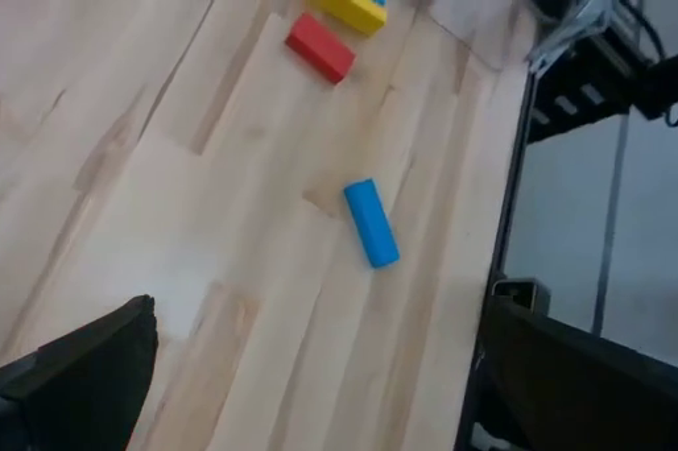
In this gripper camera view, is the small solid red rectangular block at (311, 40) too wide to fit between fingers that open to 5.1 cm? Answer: no
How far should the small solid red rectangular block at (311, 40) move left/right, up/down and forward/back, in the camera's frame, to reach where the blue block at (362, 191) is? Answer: right 4 cm, down 13 cm and forward 0 cm
